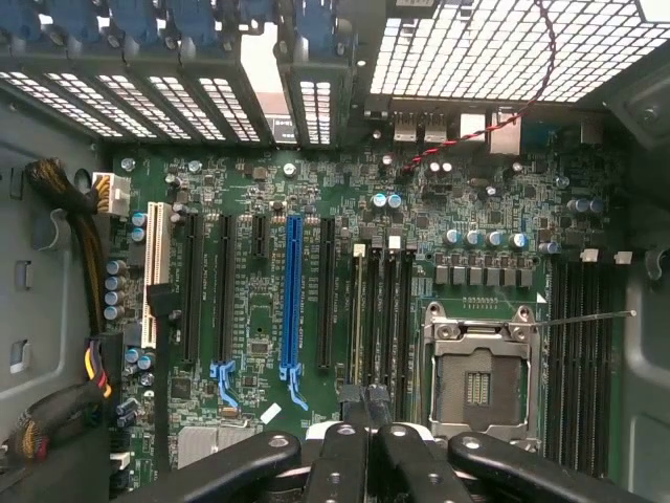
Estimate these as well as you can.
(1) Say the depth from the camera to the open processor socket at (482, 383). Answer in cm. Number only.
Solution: 25.3
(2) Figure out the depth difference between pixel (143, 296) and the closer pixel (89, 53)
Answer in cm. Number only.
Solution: 9.0
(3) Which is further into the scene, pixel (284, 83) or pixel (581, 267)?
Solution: pixel (581, 267)
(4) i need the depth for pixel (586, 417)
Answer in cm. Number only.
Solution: 25.3
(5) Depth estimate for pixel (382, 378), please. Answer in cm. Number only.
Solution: 25.3
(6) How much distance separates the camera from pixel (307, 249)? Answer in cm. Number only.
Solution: 25.7
